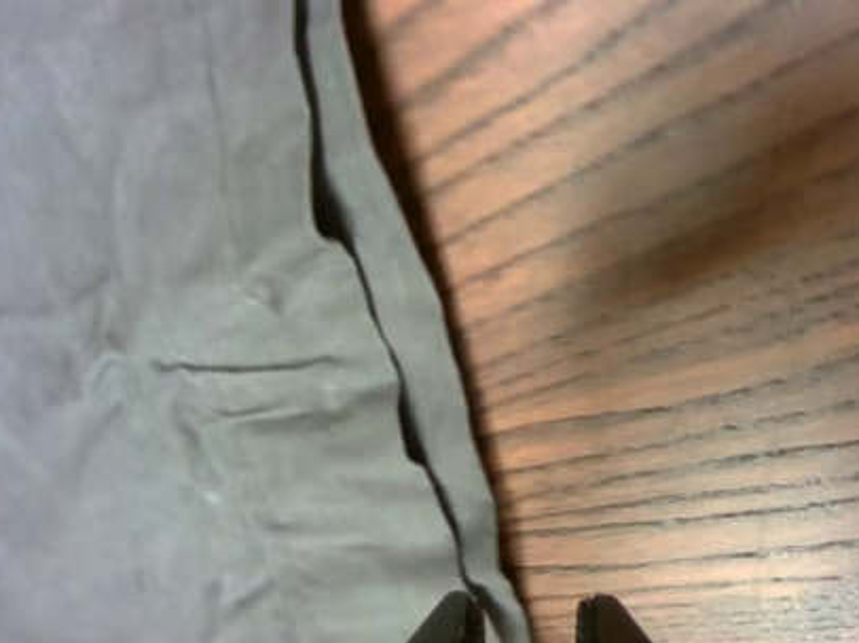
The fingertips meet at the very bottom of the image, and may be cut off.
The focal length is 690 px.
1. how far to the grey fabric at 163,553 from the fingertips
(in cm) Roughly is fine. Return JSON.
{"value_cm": 15}
